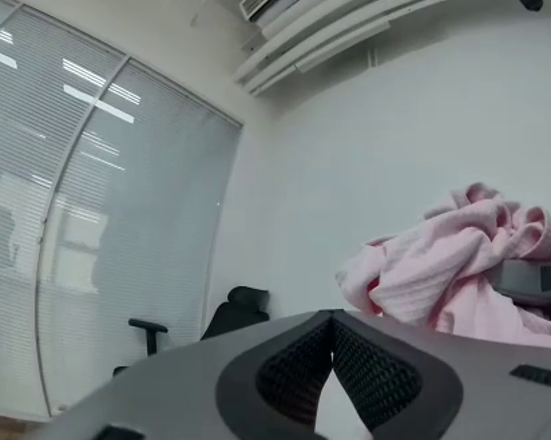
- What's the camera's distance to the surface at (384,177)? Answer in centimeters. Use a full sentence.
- In this image, the depth of the surface at (384,177) is roughly 90.8cm.
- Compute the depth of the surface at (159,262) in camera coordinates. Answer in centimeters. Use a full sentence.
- From the lens, the surface at (159,262) is about 132.1cm away.
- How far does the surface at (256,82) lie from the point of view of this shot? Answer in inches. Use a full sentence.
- The surface at (256,82) is at a depth of 66.6in.
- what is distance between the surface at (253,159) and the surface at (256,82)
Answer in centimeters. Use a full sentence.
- From the surface at (253,159) to the surface at (256,82) it is 73.8cm.
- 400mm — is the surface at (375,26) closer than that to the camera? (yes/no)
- no
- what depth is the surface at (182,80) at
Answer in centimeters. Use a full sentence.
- Seen from the camera, the surface at (182,80) lies at a depth of 142.7cm.
